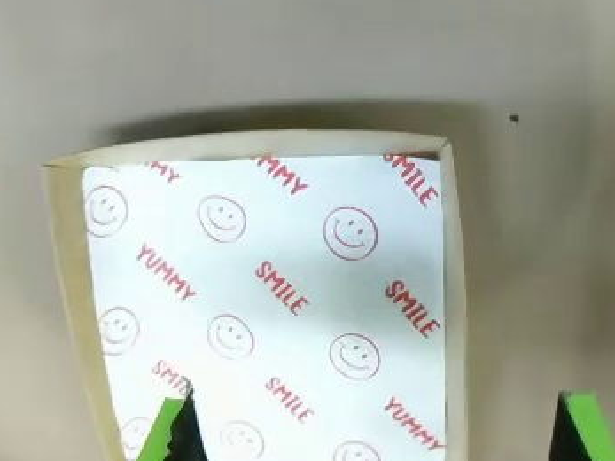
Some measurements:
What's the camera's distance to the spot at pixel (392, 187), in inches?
Depth: 8in.
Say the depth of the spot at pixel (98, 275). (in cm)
22cm or so.
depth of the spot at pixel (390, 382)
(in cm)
It's roughly 21cm from the lens.
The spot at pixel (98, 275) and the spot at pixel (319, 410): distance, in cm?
approx 9cm
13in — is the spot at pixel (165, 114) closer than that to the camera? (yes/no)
yes
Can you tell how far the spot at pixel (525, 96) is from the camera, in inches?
It's roughly 7in from the lens.
